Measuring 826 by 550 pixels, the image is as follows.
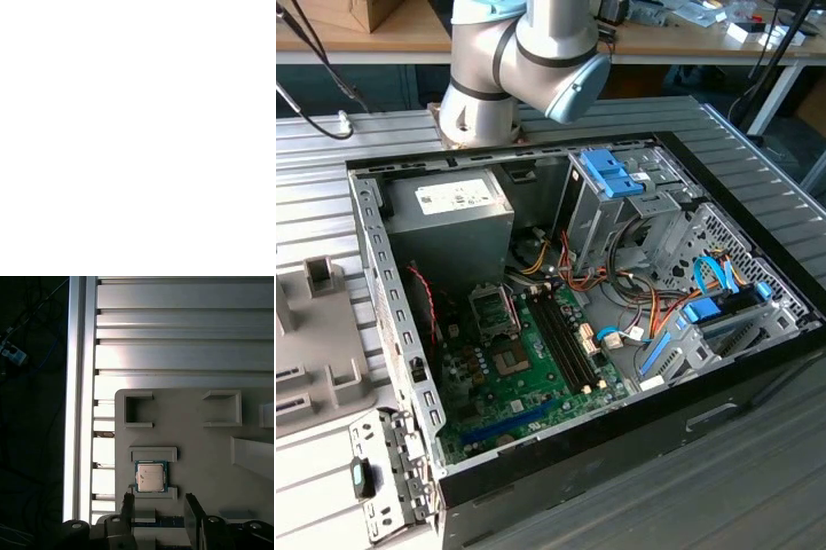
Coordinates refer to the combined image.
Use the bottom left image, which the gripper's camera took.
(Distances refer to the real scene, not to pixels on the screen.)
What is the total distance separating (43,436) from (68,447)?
3.081 ft

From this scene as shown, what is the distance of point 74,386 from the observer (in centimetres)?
29.4

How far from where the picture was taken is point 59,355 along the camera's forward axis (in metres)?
1.16

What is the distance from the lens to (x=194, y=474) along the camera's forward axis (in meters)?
0.27

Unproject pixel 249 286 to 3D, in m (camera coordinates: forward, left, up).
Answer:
(0.281, -0.143, 0.161)

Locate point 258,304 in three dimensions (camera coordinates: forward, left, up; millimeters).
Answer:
(279, -154, 137)

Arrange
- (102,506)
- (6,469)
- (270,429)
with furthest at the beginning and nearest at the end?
(6,469)
(102,506)
(270,429)

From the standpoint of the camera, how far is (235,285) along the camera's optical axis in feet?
0.93

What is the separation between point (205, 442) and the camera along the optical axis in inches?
10.67

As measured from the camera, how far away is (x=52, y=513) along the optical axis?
1127 mm

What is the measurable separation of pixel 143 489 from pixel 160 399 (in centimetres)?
11.0

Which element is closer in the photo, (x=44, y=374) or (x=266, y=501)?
(x=266, y=501)

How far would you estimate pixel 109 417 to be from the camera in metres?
0.29

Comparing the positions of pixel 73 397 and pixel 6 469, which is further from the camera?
pixel 6 469

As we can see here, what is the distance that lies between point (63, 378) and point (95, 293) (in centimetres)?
91.2

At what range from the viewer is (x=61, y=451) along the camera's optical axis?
44.64 inches

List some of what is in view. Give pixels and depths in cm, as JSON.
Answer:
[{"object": "cpu", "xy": [150, 477], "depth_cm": 26.2}]

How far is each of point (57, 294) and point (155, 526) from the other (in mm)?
1257
